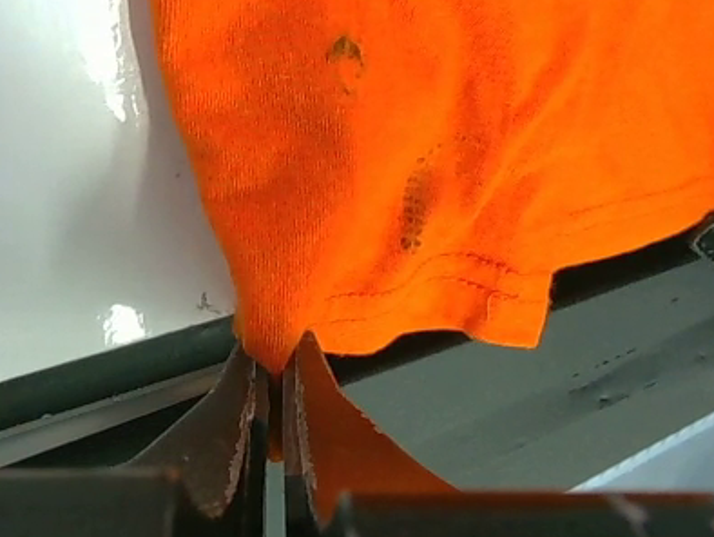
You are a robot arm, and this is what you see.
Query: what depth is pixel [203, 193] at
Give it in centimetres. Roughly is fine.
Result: 13
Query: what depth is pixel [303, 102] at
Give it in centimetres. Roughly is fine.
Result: 13
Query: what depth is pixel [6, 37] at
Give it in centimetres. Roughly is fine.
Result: 10
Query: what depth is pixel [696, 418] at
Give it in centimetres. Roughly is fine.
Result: 36
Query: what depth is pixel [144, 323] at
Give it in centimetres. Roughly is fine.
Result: 14
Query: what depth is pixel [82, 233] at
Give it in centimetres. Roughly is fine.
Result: 12
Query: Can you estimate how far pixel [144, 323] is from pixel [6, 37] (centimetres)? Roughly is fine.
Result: 6
